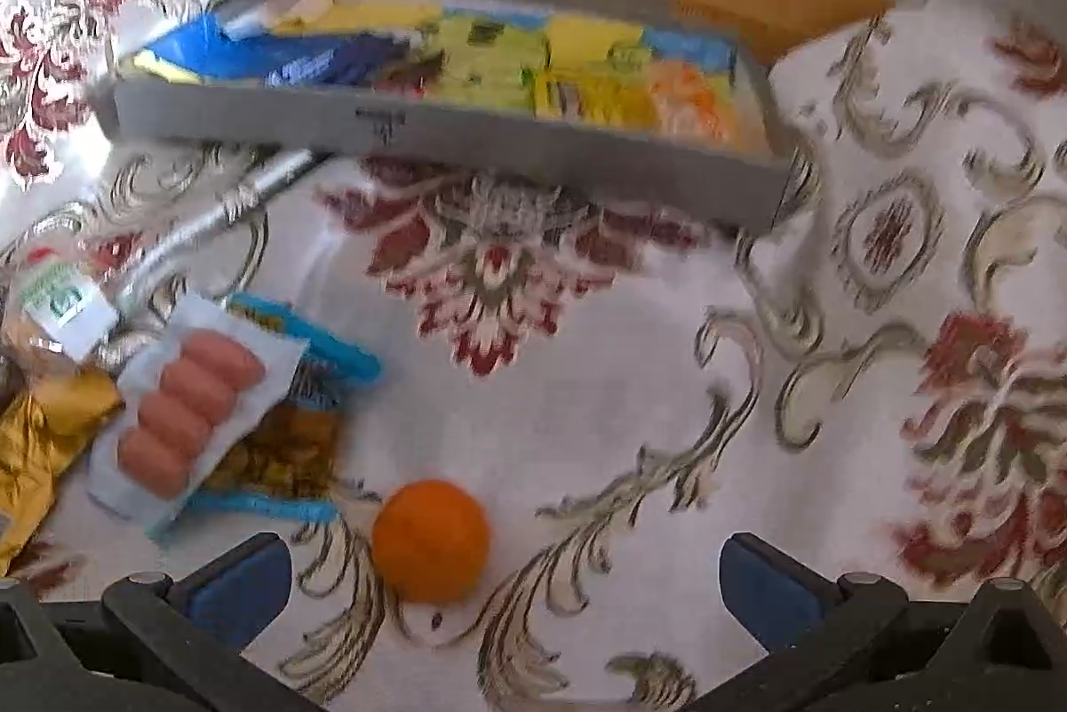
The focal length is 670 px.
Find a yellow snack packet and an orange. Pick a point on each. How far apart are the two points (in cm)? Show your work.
Yellow snack packet: at (11, 470), depth ≈ 19.1 cm
Orange: at (431, 538), depth ≈ 18.7 cm
Offset in the image plane ≈ 15.9 cm
Depth offset = 19.1 - 18.7 = 0.4 cm
Total distance = √(offset in the image plane² + depth offset²) = √(15.9² + 0.4²) = 15.9 cm
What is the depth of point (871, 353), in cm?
22.0
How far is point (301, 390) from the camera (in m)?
0.230
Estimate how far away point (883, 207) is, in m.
0.265
